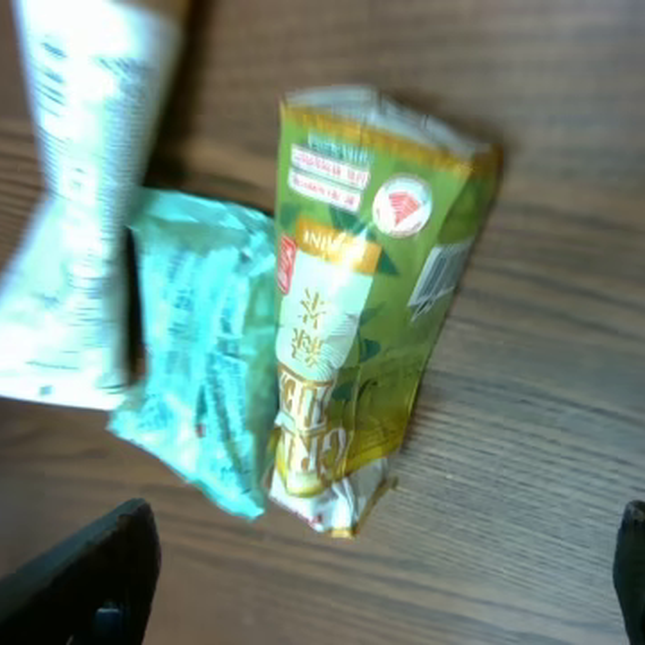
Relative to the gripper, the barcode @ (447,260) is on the right.
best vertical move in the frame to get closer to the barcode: up
